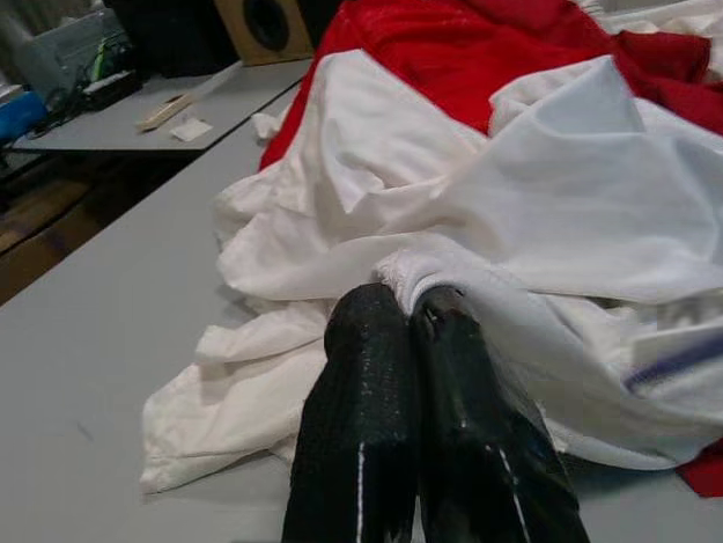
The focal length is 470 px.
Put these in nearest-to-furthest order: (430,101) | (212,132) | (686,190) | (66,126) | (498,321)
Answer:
(498,321) < (686,190) < (430,101) < (212,132) < (66,126)

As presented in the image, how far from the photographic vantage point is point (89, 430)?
34.6 centimetres

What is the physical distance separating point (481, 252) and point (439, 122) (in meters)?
0.11

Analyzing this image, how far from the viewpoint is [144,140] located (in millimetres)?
865

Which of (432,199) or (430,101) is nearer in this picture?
(432,199)

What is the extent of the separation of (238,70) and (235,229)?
74.7cm

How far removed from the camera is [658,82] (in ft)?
1.06

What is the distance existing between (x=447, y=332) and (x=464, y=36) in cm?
36.6

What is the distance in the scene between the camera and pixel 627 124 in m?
0.23

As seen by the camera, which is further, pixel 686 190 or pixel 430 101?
pixel 430 101

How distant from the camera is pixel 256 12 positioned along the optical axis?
943mm

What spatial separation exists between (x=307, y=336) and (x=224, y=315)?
103 mm

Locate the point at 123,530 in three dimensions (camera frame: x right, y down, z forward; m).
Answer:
(-0.139, 0.151, 0.274)

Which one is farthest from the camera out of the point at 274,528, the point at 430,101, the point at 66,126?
the point at 66,126

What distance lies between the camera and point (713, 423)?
0.19m

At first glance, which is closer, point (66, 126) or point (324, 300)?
point (324, 300)

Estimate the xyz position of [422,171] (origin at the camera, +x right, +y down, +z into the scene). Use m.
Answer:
(0.038, -0.061, 0.291)

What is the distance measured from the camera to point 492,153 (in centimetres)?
21.7

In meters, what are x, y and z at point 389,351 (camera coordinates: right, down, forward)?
(0.004, 0.012, 0.068)

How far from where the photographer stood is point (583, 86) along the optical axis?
22.3 centimetres

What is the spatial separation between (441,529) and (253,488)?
0.772ft

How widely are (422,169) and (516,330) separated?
20.4cm

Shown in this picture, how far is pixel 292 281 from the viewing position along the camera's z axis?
35.7cm
